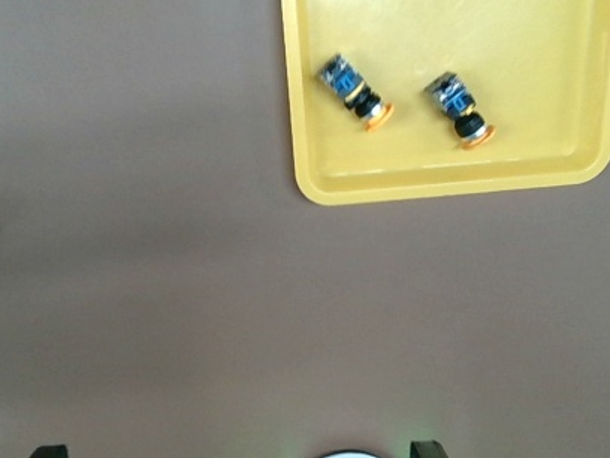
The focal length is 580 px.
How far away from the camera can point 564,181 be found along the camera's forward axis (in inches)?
24.79

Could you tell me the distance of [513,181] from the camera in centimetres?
62.7

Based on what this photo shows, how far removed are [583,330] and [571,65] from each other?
319 mm

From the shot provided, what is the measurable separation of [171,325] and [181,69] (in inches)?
11.70

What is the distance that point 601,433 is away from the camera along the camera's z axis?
77.6 cm

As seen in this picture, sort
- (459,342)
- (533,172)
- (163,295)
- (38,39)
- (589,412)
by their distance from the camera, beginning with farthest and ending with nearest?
(589,412) → (459,342) → (163,295) → (533,172) → (38,39)

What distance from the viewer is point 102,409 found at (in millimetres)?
721

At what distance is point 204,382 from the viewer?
28.17 inches

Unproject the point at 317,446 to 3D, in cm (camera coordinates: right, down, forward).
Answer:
(1.7, 28.8, 76.0)

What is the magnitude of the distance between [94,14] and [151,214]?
0.697 ft

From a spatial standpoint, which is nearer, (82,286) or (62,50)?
(62,50)

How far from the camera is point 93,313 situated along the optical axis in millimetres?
675

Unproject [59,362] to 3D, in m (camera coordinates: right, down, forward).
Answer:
(-0.304, 0.165, 0.695)

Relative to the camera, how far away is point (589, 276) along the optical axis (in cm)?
69.3

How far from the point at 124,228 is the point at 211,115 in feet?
0.53

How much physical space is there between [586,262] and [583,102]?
0.617ft

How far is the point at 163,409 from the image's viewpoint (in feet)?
2.38

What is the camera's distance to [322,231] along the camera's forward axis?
657 mm

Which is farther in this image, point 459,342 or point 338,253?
point 459,342

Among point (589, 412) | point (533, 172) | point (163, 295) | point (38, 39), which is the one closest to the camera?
point (38, 39)

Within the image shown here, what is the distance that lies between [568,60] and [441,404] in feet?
1.42

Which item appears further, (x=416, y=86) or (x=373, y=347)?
(x=373, y=347)

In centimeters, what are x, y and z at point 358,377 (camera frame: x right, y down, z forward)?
(6.6, 18.7, 72.6)
